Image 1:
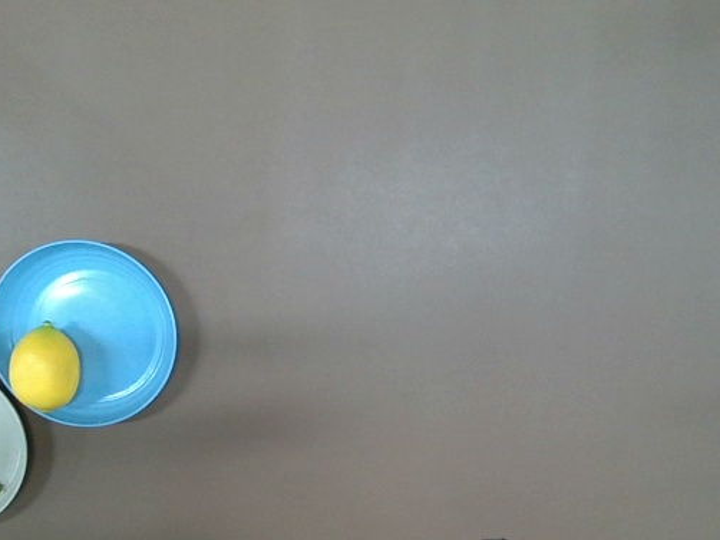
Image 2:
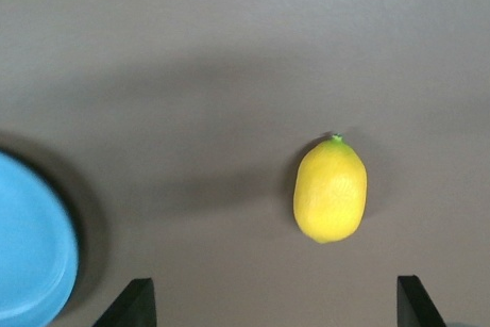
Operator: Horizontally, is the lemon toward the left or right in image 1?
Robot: left
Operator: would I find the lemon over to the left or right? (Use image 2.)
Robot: right
